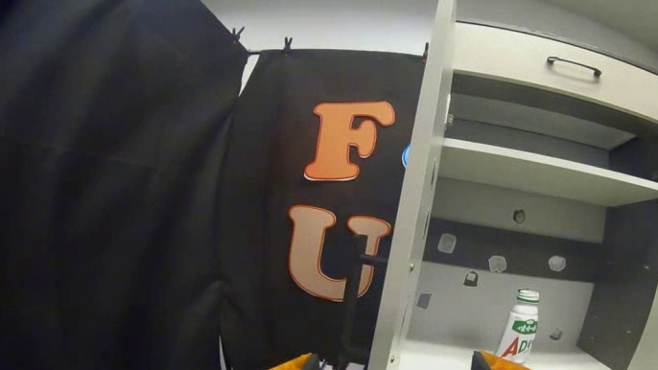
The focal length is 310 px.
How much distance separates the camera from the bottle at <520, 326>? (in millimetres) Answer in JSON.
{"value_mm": 363}
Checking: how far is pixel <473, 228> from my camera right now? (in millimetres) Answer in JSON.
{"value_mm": 658}
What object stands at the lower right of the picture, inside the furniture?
A white and green bottle
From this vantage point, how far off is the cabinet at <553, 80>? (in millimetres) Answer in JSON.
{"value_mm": 432}
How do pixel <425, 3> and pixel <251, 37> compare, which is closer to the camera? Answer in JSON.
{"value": "pixel <425, 3>"}
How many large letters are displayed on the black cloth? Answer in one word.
Two
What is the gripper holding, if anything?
The gripper does not appear to be holding anything.
